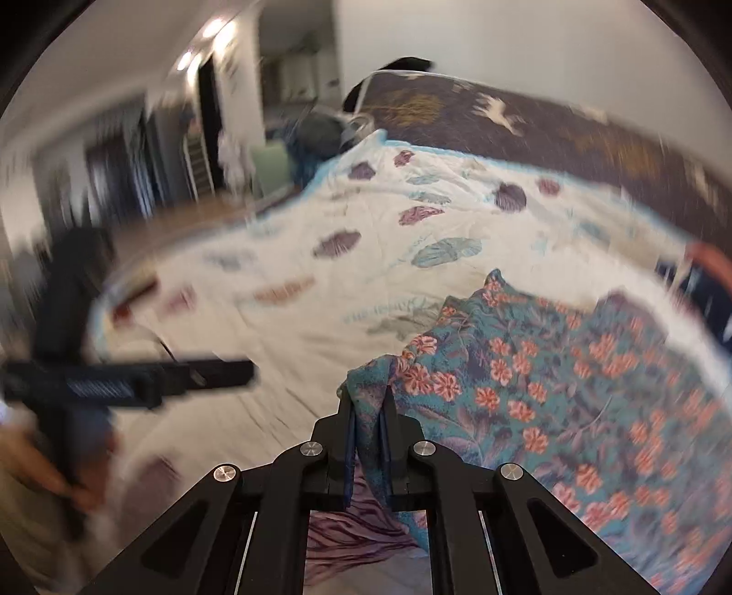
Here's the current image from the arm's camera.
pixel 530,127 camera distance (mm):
772
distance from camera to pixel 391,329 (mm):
252
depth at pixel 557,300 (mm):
260
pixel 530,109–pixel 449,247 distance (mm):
1020
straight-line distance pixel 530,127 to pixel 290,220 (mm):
972
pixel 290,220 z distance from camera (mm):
739
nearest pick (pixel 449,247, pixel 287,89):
pixel 449,247
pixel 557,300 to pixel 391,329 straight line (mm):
189
